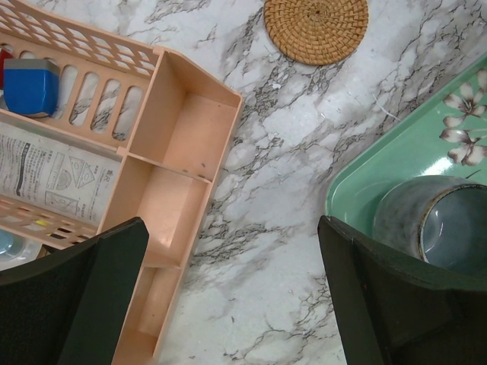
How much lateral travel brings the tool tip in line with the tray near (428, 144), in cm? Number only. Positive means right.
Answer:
19.4
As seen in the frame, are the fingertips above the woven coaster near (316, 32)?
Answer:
no
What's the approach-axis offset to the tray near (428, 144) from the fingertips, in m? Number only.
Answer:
0.143
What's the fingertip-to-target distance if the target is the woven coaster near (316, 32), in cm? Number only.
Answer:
25.0
